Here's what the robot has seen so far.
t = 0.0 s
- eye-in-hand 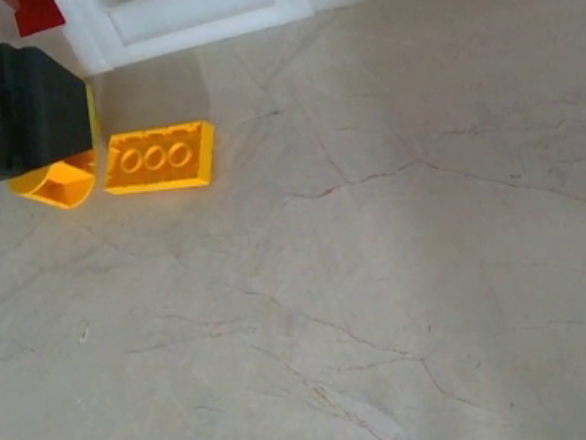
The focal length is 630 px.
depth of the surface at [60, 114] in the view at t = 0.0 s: 31.9 centimetres
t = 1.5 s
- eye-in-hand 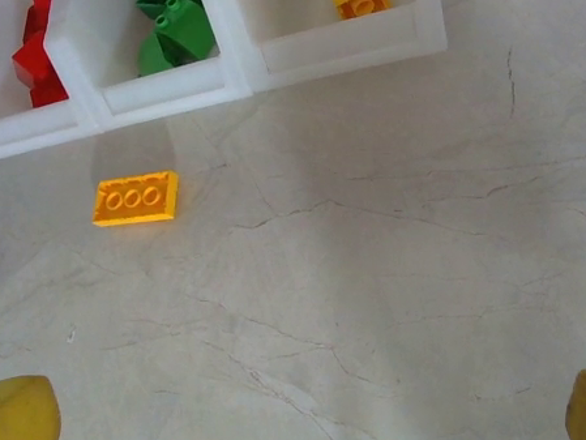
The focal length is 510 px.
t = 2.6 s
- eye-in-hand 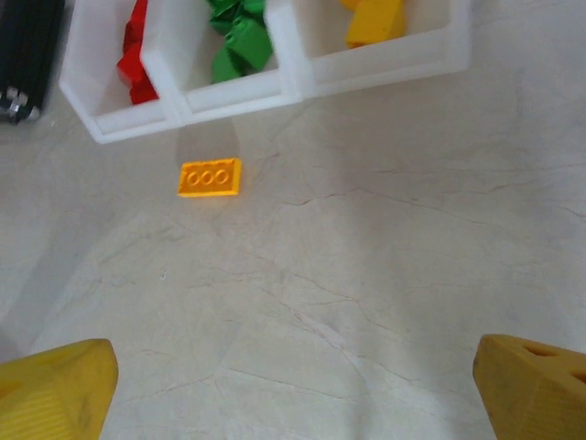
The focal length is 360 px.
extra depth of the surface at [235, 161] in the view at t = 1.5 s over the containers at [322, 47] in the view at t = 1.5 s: 5.2 centimetres
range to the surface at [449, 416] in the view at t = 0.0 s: 24.8 centimetres
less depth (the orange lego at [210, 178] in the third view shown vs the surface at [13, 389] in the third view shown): The surface at [13, 389] in the third view shown
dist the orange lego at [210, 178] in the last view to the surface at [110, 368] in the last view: 25.8 centimetres
